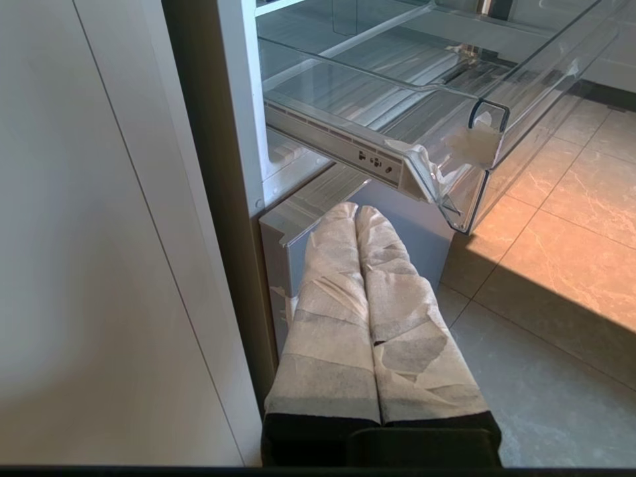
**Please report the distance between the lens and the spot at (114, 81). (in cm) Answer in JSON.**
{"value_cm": 33}

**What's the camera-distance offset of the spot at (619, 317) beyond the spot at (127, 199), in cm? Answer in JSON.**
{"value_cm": 98}

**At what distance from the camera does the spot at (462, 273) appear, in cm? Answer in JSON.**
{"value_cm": 150}

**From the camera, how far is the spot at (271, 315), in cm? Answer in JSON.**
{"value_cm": 64}

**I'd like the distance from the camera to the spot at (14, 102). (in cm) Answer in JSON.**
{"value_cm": 29}

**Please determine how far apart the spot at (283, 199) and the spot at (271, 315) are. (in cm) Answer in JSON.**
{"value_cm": 19}

